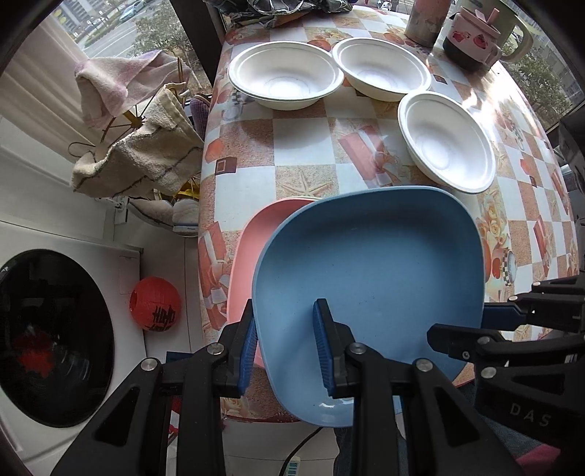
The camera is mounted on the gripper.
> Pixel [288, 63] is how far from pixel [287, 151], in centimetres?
Looks like 13.2 centimetres.
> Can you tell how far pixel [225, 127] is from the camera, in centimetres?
About 21.7 centimetres.
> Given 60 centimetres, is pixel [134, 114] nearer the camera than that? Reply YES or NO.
YES.
